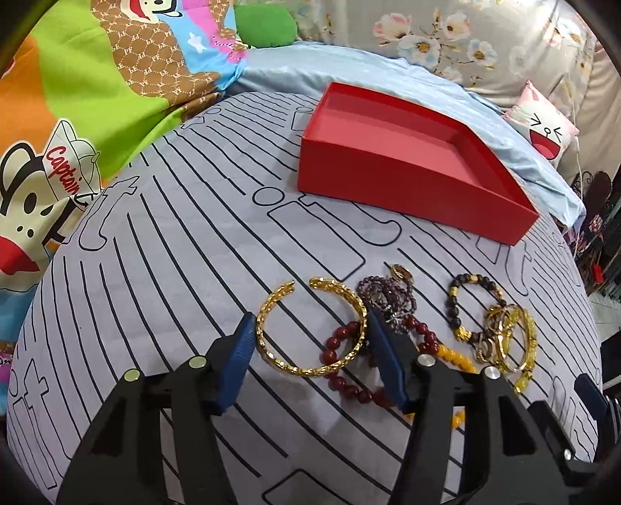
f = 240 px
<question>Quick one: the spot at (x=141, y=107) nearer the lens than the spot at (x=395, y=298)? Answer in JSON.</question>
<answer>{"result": false}</answer>
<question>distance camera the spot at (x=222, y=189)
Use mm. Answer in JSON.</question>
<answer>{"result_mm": 187}</answer>
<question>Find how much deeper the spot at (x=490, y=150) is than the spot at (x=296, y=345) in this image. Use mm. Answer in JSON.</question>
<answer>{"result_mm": 115}</answer>
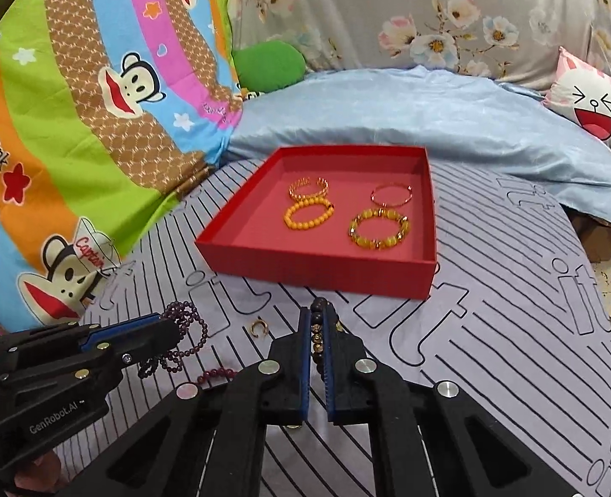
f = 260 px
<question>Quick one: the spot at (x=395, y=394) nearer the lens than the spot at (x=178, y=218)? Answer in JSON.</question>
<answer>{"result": true}</answer>
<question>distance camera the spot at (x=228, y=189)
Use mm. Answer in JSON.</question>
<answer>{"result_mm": 459}</answer>
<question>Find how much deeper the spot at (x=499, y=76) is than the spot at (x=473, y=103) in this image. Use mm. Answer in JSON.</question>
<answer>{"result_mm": 182}</answer>
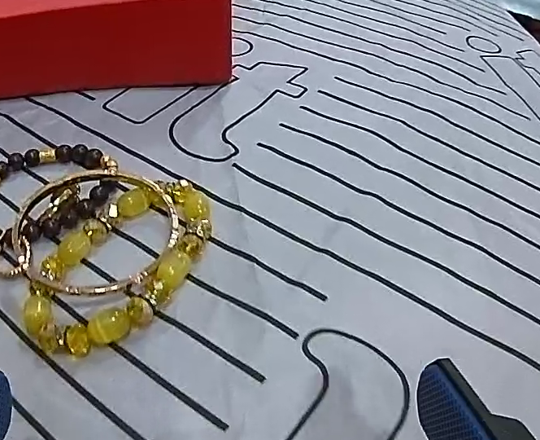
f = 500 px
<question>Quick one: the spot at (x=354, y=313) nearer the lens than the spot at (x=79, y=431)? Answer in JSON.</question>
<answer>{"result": false}</answer>
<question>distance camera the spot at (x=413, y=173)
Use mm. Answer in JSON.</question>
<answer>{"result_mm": 217}</answer>
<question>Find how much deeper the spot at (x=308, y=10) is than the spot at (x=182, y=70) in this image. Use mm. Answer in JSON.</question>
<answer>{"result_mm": 87}</answer>
